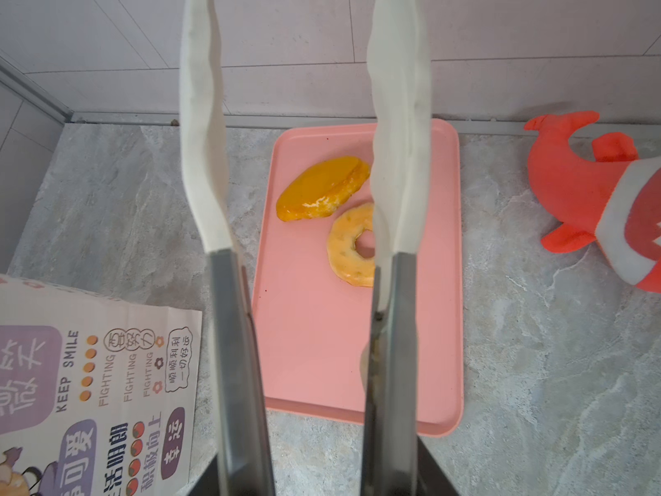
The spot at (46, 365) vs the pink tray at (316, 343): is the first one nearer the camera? Yep.
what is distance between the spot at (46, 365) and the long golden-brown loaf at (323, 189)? Roughly 308 millimeters in a straight line.
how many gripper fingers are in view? There are two gripper fingers in view.
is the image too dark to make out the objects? No, the lighting is even and bright enough to make out the objects.
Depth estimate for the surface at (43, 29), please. Looks like 423 millimeters.
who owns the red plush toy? Can't tell from the photo.
